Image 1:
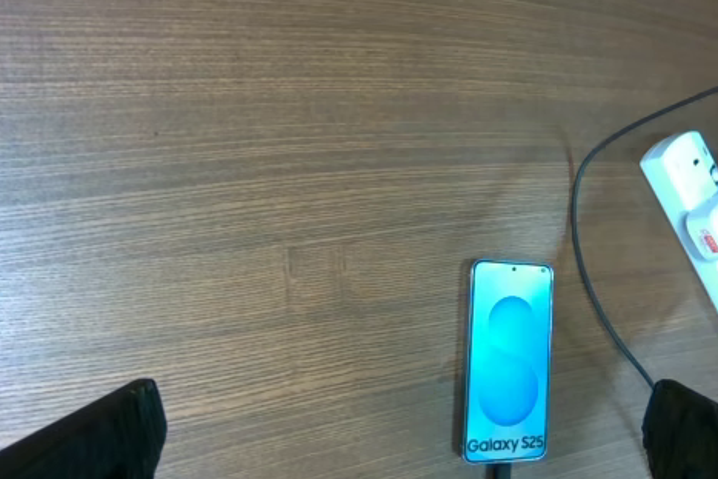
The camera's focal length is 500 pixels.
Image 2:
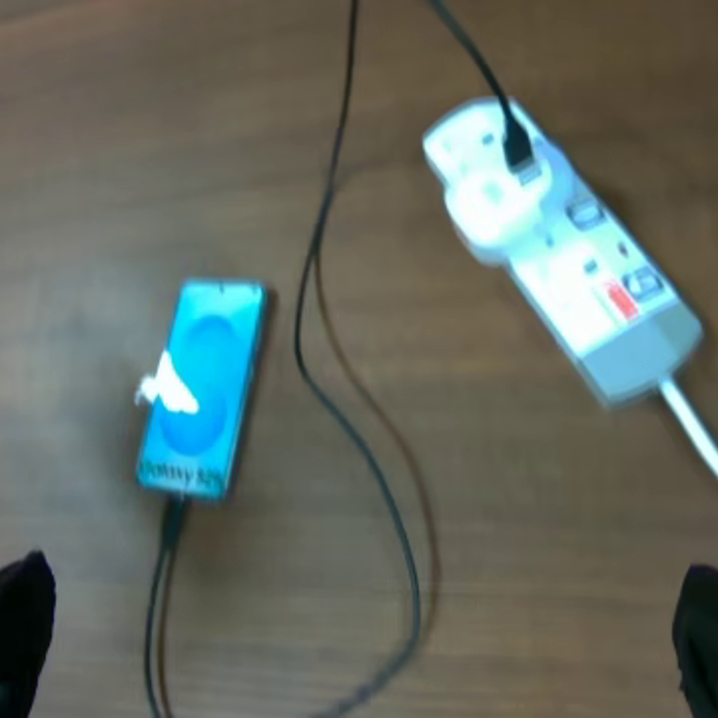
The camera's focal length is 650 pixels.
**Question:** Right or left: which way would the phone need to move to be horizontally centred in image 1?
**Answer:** left

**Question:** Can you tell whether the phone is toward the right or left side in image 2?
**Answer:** left

